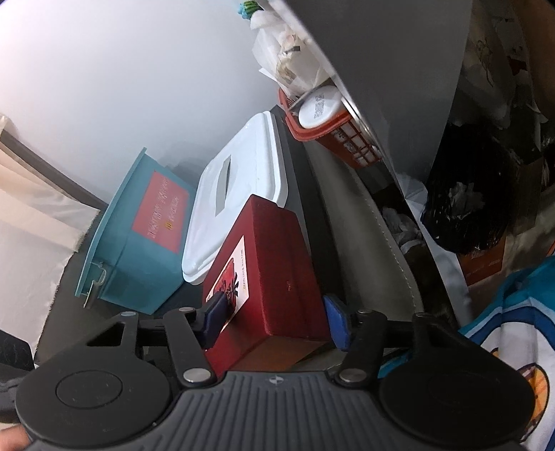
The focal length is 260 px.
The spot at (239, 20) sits 36 cm from the camera.
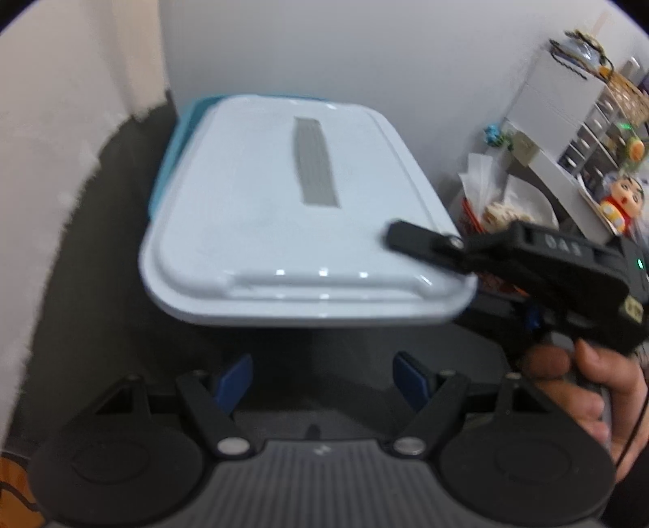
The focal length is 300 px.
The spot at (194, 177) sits 17 cm from the camera.
